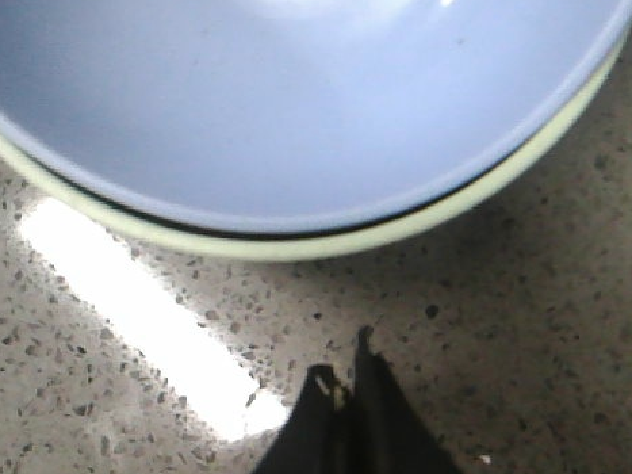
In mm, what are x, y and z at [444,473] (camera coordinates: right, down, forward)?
(15, 28, 79)

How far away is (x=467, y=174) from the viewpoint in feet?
0.37

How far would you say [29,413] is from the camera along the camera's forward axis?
16.4cm

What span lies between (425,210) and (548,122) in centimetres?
2.6

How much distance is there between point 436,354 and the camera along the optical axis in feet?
0.53

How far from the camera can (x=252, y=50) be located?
0.16m

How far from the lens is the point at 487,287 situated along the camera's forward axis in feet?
0.54

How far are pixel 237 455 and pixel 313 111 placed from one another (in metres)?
0.08

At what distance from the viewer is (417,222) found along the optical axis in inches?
4.38

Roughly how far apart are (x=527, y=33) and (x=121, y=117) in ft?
0.26

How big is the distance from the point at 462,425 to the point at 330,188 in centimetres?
7.4

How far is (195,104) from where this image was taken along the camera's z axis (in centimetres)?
14.3

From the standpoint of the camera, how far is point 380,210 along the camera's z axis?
111 mm

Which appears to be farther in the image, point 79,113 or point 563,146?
point 563,146

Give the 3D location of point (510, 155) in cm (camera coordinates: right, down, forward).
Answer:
(3.4, -1.4, 11.4)

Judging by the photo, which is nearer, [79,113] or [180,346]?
[79,113]

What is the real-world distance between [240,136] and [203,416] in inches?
2.72

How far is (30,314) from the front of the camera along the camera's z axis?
16.7 centimetres

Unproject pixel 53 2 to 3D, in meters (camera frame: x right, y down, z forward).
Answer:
(-0.054, -0.048, 0.139)

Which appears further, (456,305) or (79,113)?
(456,305)
